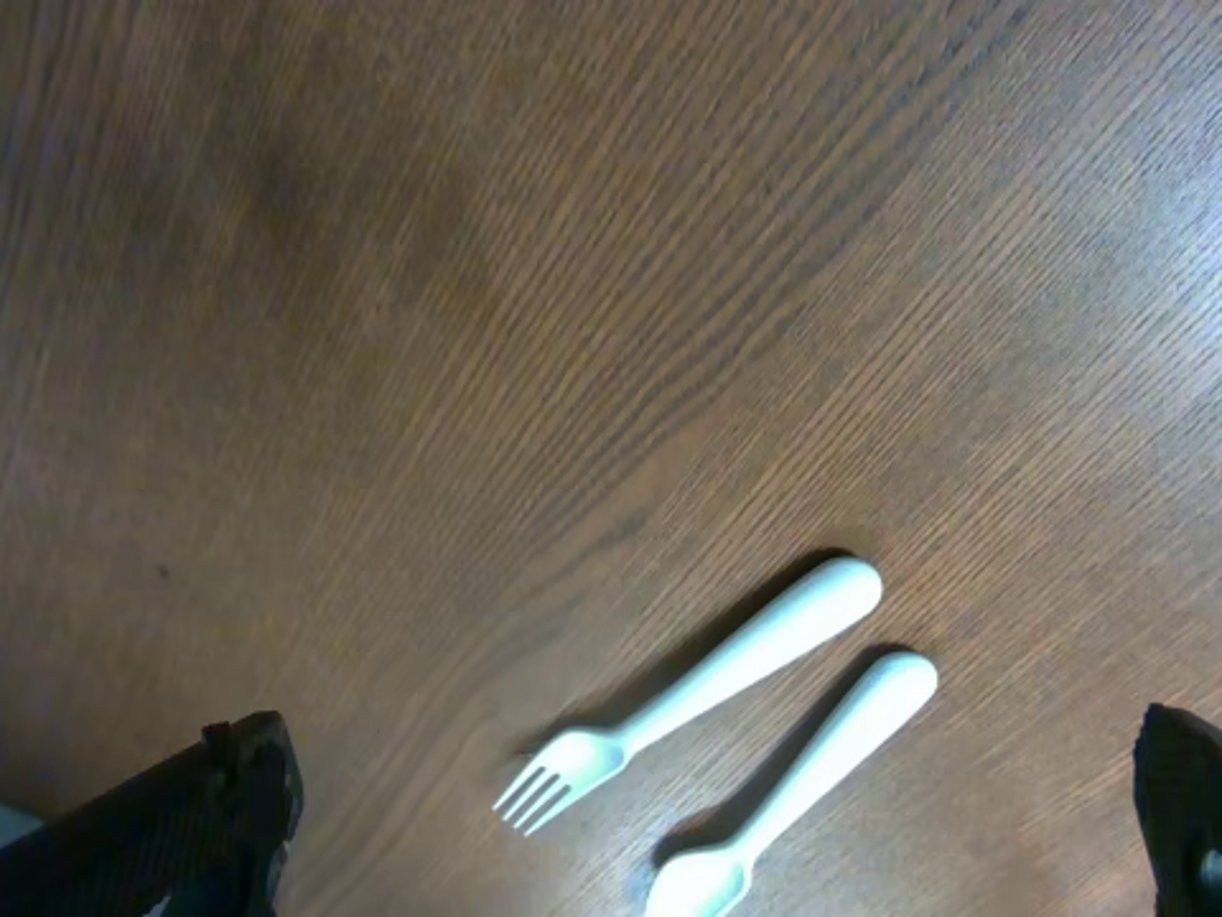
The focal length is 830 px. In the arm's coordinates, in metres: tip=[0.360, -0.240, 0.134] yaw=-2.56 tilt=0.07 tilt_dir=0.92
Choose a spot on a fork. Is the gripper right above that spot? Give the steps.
Fork: at (836, 594)
Where the gripper would land: (731, 357)
Gap right in the image ≈ 0.033 m
Gap up in the image ≈ -0.072 m
Image right, in the arm's axes = (cos(yaw), sin(yaw)) = (cos(-2.56), sin(-2.56)) = (-0.836, -0.549)
Image up, in the arm's axes = (-sin(yaw), cos(yaw)) = (0.549, -0.836)
Move = gap right * image right + gap up * image up = 0.033 * (-0.836, -0.549) + (-0.072) * (0.549, -0.836) = (-0.067, 0.042) m
Target = tip + move = (0.360, -0.240) + (-0.067, 0.042) = (0.293, -0.198) m
Length of the move = sqrt((-0.067)^2 + 0.042^2) = 0.079 m
Lined up (within 0.02 m)? 0.079 >= 0.02, so no
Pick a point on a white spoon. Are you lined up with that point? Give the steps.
White spoon: at (706, 880)
Where the gripper would land: (731, 357)
Gap right in the image ≈ -0.004 m
Gap up in the image ≈ -0.204 m
Image right, in the arm's axes = (cos(yaw), sin(yaw)) = (cos(-2.56), sin(-2.56)) = (-0.836, -0.549)
Image up, in the arm's axes = (-sin(yaw), cos(yaw)) = (0.549, -0.836)
Move = gap right * image right + gap up * image up = -0.004 * (-0.836, -0.549) + (-0.204) * (0.549, -0.836) = (-0.109, 0.173) m
Target = tip + move = (0.360, -0.240) + (-0.109, 0.173) = (0.251, -0.067) m
Length of the move = sqrt((-0.109)^2 + 0.173^2) = 0.204 m
Lined up (within 0.02 m)? 0.204 >= 0.02, so no
